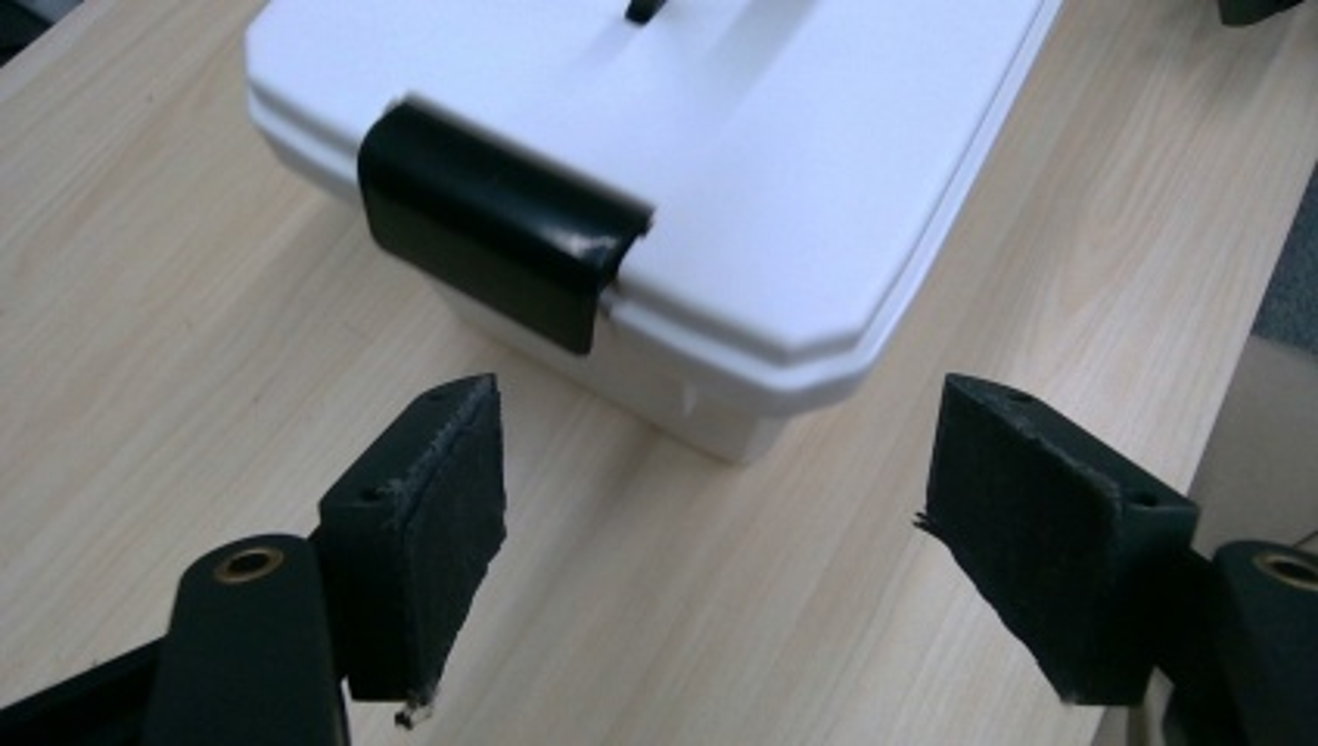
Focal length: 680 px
To fit around the black latch at (502, 222), the fingers should spread 3.6 cm.
From one end to the other, the black latch at (502, 222) is roughly 6.4 cm.
From where the picture was taken, the black latch at (502, 222) is about 14.5 cm away.
